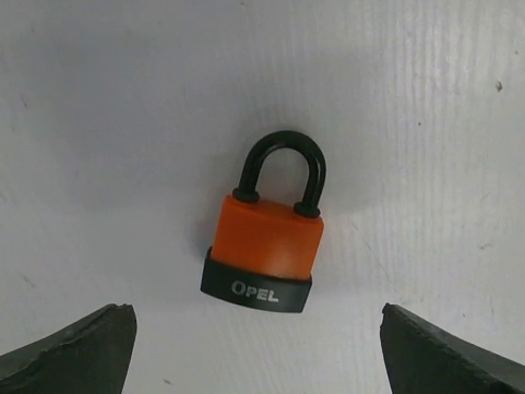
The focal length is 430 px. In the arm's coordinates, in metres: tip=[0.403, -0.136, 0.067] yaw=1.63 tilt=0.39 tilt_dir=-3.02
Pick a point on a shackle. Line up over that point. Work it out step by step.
Shackle: pixel (294, 141)
Spot straight below the gripper: (257, 276)
Offset right in the image ~ 0.013 m
Offset up in the image ~ 0.051 m
Image right, in the arm's axes = (cos(yaw), sin(yaw)) = (cos(1.63), sin(1.63)) = (-0.059, 0.998)
Image up, in the arm's axes = (-sin(yaw), cos(yaw)) = (-0.998, -0.059)
Move = offset right * image right + offset up * image up = 0.013 * (-0.059, 0.998) + 0.051 * (-0.998, -0.059) = (-0.052, 0.010) m
Target = tip + move = (0.403, -0.136) + (-0.052, 0.010) = (0.351, -0.126) m
Length of the move = sqrt((-0.052)**2 + 0.010**2) = 0.053 m
Lined up to begin with (within 0.02 m)? 0.053 >= 0.02, so no
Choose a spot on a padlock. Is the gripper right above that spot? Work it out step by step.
Padlock: pixel (260, 259)
Spot straight below the gripper: (257, 276)
Offset right in the image ~ 0.000 m
Offset up in the image ~ 0.008 m
Image right, in the arm's axes = (cos(yaw), sin(yaw)) = (cos(1.63), sin(1.63)) = (-0.059, 0.998)
Image up, in the arm's axes = (-sin(yaw), cos(yaw)) = (-0.998, -0.059)
Move = offset right * image right + offset up * image up = 0.000 * (-0.059, 0.998) + 0.008 * (-0.998, -0.059) = (-0.008, 0.000) m
Target = tip + move = (0.403, -0.136) + (-0.008, 0.000) = (0.395, -0.136) m
Length of the move = sqrt((-0.008)**2 + 0.000**2) = 0.008 m
Lined up (within 0.02 m)? 0.008 < 0.02, so yes
